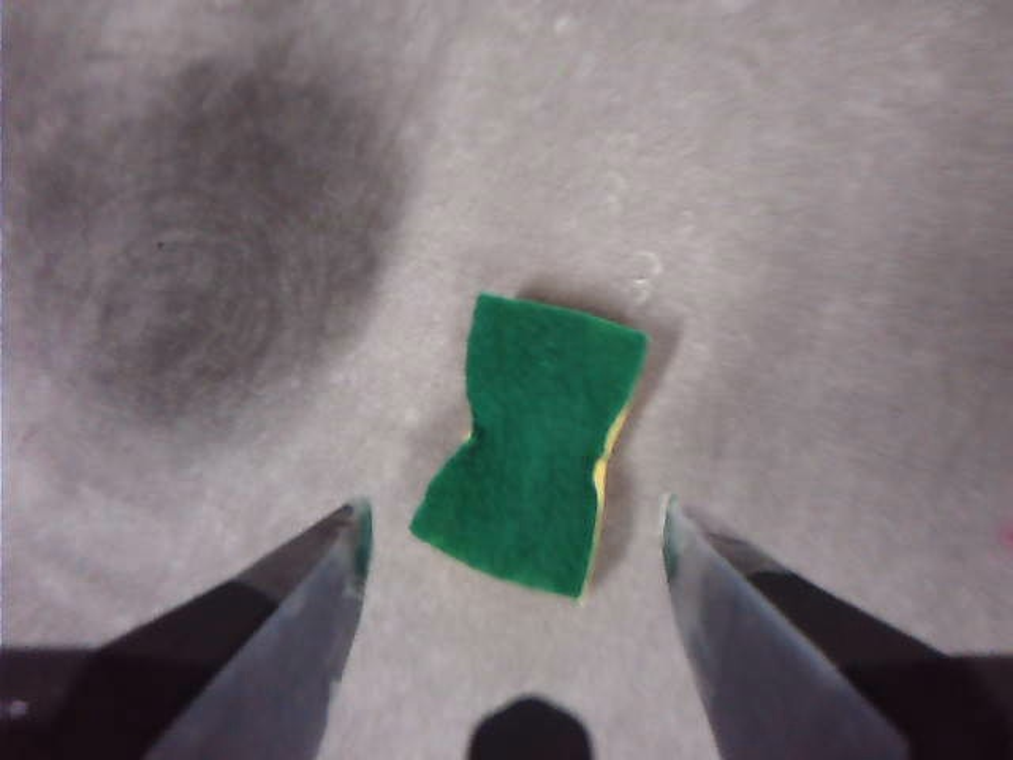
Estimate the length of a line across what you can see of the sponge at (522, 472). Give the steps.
Real span ≈ 10.0 cm
Opposite edges: (492, 575), (570, 309)
Span in the image = √((570 − 492)² + (575 − 309)²) = 277 px
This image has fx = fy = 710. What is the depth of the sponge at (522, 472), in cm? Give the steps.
Distance = focal length × real span / span in the image = 710 × 10.0 / 277 = 25.6 cm
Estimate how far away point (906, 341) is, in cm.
27.2
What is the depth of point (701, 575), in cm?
10.2
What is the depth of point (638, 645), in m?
0.082
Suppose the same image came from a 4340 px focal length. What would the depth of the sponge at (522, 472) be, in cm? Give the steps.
Distance = focal length × real span / span in the image = 4340 × 10.0 / 277 = 156.7 cm
